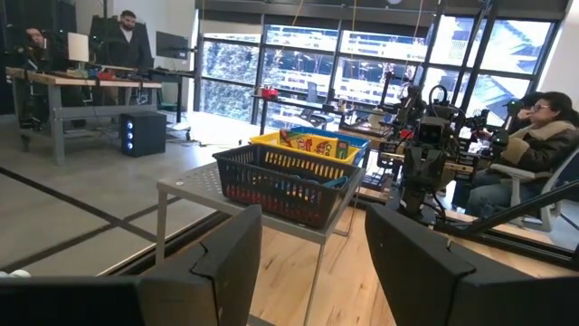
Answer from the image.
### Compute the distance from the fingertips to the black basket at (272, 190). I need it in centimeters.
I estimate 21.1 cm.

